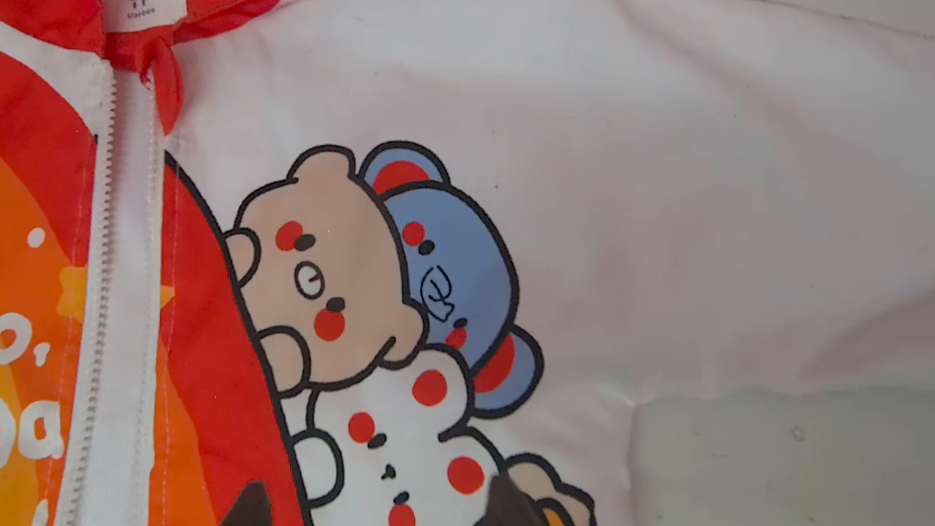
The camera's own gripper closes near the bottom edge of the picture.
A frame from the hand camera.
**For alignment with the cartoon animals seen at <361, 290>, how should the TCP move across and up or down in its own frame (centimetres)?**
left: 1.4 / down: 5.6

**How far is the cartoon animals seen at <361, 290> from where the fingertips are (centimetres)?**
14.3

